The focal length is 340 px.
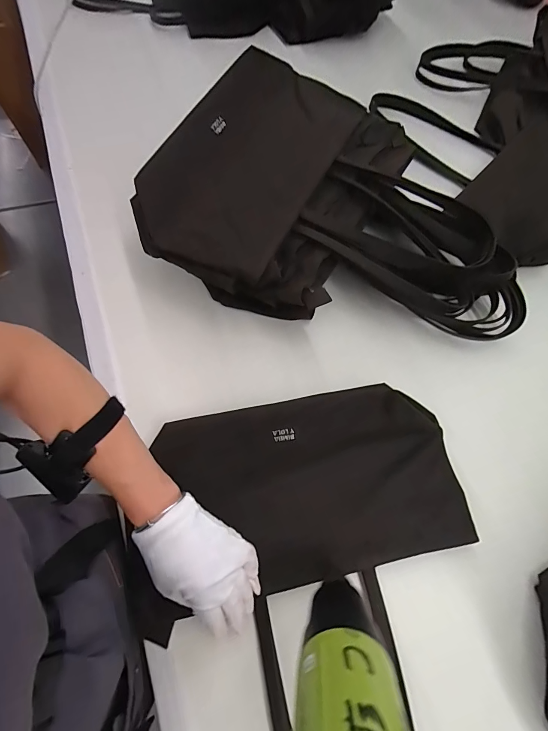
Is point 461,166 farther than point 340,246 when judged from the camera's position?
Yes

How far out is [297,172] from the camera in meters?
0.510

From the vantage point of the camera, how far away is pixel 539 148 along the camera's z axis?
2.260 ft

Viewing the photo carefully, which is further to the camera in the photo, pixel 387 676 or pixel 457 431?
pixel 457 431

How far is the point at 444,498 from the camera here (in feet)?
1.406

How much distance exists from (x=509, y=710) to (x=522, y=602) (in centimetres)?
10.9

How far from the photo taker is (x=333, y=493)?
0.433 meters

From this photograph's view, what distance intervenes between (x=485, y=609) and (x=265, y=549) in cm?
28.0

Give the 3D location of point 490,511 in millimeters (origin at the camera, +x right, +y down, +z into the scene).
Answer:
(292, 197, 462)

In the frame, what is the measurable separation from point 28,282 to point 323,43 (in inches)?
51.21

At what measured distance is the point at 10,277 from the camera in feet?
4.346

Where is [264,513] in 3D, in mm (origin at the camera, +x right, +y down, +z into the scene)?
(-12, 183, 424)

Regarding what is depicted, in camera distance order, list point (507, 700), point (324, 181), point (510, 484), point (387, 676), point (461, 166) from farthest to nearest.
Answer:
1. point (461, 166)
2. point (324, 181)
3. point (510, 484)
4. point (507, 700)
5. point (387, 676)

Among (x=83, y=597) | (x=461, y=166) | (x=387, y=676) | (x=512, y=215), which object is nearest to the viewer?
(x=387, y=676)

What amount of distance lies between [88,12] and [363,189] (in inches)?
34.05

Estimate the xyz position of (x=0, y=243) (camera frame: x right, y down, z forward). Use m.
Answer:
(-1.059, -0.472, 1.323)

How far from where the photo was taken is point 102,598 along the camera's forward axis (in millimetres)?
332

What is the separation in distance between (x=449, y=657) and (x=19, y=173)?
83.03 inches

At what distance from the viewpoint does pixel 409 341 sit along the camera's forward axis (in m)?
0.533

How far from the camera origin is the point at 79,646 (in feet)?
0.959

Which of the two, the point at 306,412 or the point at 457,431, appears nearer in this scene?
the point at 306,412

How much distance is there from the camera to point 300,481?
17.20 inches
